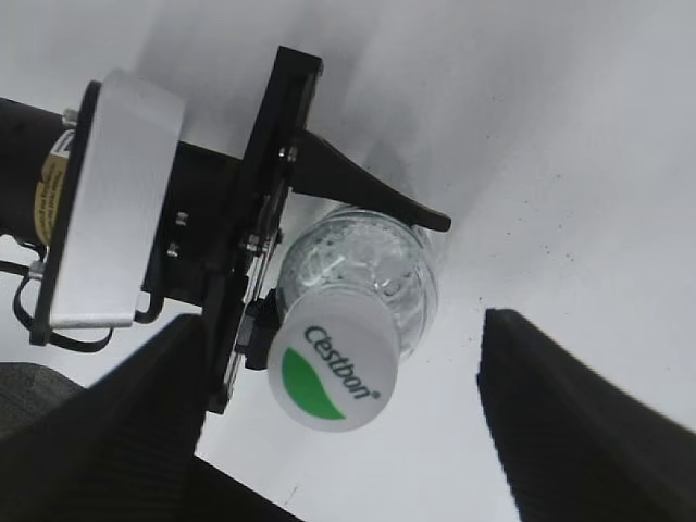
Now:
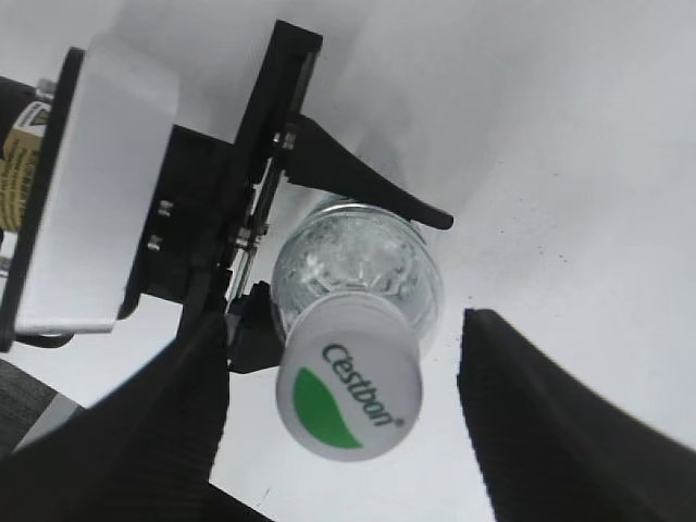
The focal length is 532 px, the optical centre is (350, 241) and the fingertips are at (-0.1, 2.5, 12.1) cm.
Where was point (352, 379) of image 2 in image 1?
[331, 357]
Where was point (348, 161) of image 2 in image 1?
[350, 171]
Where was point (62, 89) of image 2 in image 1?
[83, 117]
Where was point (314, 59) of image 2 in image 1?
[315, 79]
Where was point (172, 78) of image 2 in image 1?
[177, 102]
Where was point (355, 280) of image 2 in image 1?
[348, 277]
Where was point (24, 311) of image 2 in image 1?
[56, 308]
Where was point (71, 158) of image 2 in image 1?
[91, 175]
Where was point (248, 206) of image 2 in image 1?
[259, 215]
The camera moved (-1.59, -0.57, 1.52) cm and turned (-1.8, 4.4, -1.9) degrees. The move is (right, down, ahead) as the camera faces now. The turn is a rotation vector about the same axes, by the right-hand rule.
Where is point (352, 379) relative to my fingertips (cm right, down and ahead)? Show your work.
In image 1: (331, 357)
Lens distortion: small
Without the rotation = (331, 357) rotated by (1.8, -4.4, 1.9) degrees = (287, 339)
Shift in x = 287 − 352 = -65 px
Pixels from centre = 287 − 350 = -63 px
Depth = (focal length × move right − pixels from centre × move ahead) ÷ shift = (532 × (-1.59) − (-63) × 1.52) ÷ (-65) = (-845.88 − (-95.76)) ÷ (-65) = -750.12 ÷ (-65) = 11.5 cm
Right of the camera = (x − centre x) × depth ÷ focal length = (352 − 350) × 11.5 ÷ 532 = 0.0 cm
Down from the camera = (y − centre y) × depth ÷ focal length = (379 − 241) × 11.5 ÷ 532 = 3.0 cm
From the fingertips = (right, down, depth) − fingertips = (0.0, 3.0, 11.5) − (-0.1, 2.5, 12.1) = (0.1, 0.5, -0.6) cm
Between the fingers? yes
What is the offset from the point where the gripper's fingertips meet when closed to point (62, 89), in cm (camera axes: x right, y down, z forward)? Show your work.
In image 1: (83, 117)
Lens distortion: small
Without the rotation = (83, 117) rotated by (1.8, -4.4, 1.9) degrees = (32, 83)
Shift in x = 32 − 62 = -30 px
Pixels from centre = 32 − 350 = -318 px
Depth = (focal length × move right − pixels from centre × move ahead) ÷ shift = (532 × (-1.59) − (-318) × 1.52) ÷ (-30) = (-845.88 − (-483.36)) ÷ (-30) = -362.52 ÷ (-30) = 12.1 cm
Right of the camera = (x − centre x) × depth ÷ focal length = (62 − 350) × 12.1 ÷ 532 = -6.6 cm
Down from the camera = (y − centre y) × depth ÷ focal length = (89 − 241) × 12.1 ÷ 532 = -3.5 cm
From the fingertips = (right, down, depth) − fingertips = (-6.6, -3.5, 12.1) − (-0.1, 2.5, 12.1) = (-6.5, -6.0, 0.0) cm
Between the fingers? no
